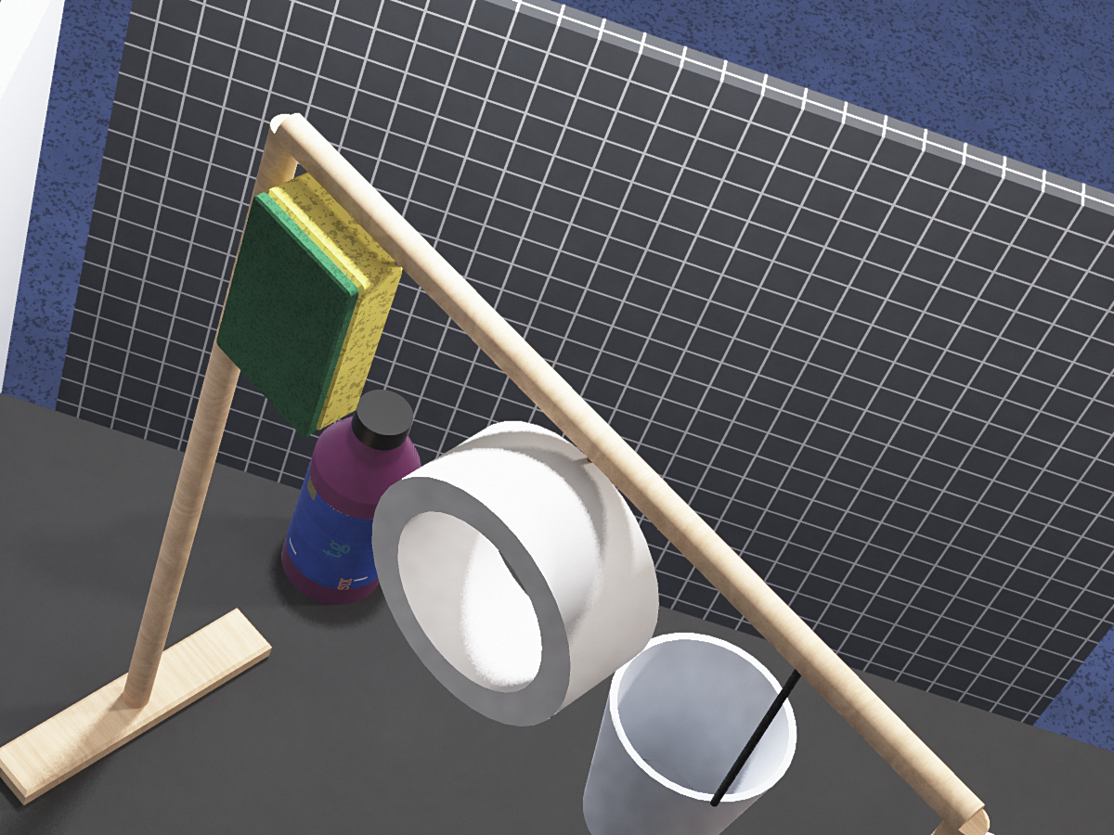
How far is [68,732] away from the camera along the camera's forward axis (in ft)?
4.077

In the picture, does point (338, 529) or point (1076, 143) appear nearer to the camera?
point (338, 529)

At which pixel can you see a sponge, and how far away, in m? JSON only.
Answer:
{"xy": [306, 303], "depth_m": 0.944}

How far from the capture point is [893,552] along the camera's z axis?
5.794 feet

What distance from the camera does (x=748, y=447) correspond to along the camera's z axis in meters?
1.711

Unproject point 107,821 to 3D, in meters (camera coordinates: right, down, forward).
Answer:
(-0.226, 0.203, 1.231)

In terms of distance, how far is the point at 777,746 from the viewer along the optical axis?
97.4cm

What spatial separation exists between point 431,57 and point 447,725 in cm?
42.8

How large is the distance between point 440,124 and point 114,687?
1.485 ft

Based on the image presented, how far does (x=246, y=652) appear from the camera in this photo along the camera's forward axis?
1301mm

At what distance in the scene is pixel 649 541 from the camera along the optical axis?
71.13 inches

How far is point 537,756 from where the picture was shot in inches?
52.16

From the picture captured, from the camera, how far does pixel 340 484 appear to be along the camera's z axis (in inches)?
50.28

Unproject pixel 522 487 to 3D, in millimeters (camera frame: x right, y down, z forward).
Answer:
(-13, 25, 887)

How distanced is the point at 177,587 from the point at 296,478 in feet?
2.117

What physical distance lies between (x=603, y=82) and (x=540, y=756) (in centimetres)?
42.4

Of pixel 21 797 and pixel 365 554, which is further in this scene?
pixel 365 554

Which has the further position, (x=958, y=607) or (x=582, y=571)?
(x=958, y=607)
